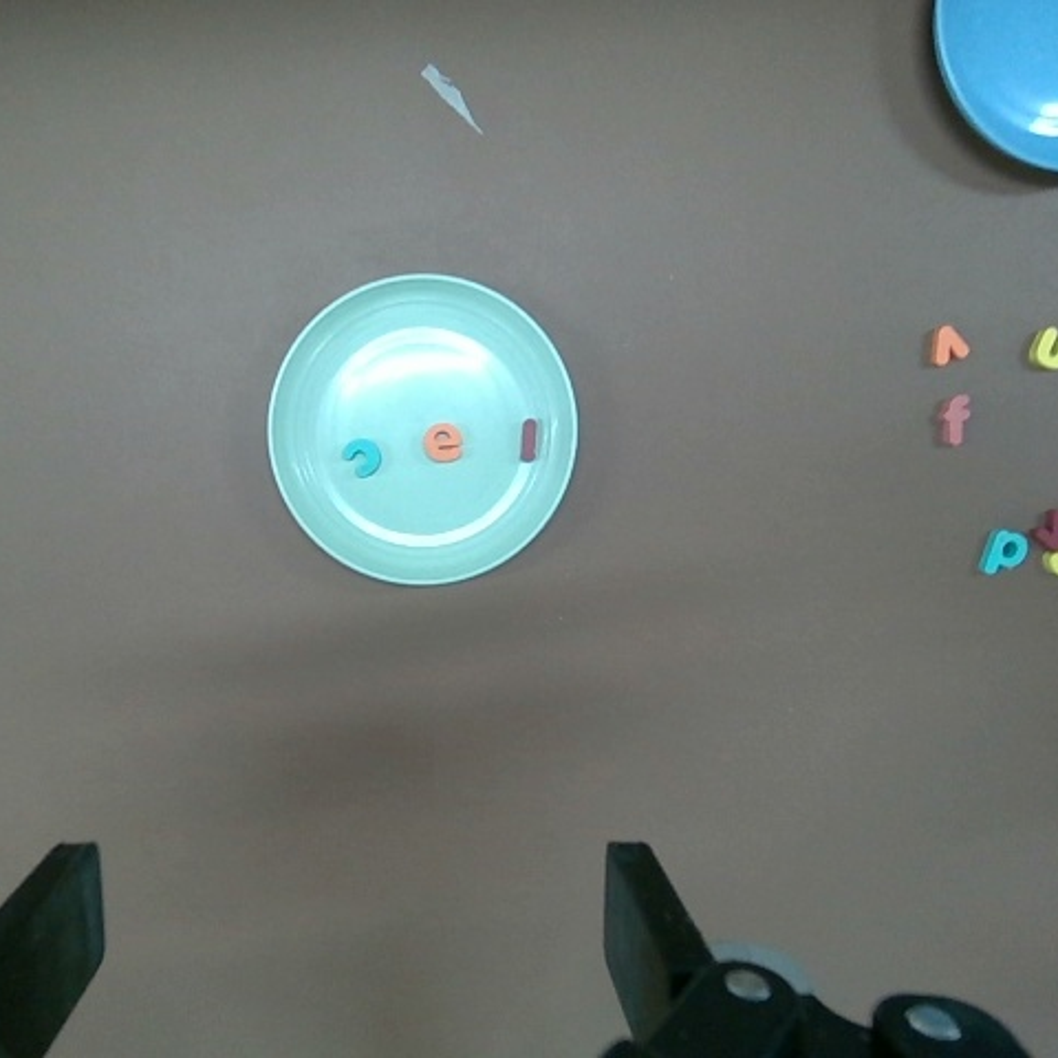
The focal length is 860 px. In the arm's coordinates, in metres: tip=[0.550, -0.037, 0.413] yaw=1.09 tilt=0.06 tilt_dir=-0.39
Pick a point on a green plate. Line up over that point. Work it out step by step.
Green plate: pixel (411, 463)
Spot straight below the gripper: (391, 541)
Error right in the image ≈ 0.013 m
Error up in the image ≈ 0.051 m
Image right, in the arm's axes = (cos(yaw), sin(yaw)) = (cos(1.09), sin(1.09)) = (0.462, 0.887)
Image up, in the arm's axes = (-sin(yaw), cos(yaw)) = (-0.887, 0.462)
Move = error right × image right + error up × image up = 0.013 × (0.462, 0.887) + 0.051 × (-0.887, 0.462) = (-0.039, 0.035) m
Goal = tip + move = (0.550, -0.037) + (-0.039, 0.035) = (0.511, -0.002) m
Distance to move = √((-0.039)² + 0.035²) = 0.052 m
Lined up already (within 0.02 m)? 0.052 ≥ 0.02, so no
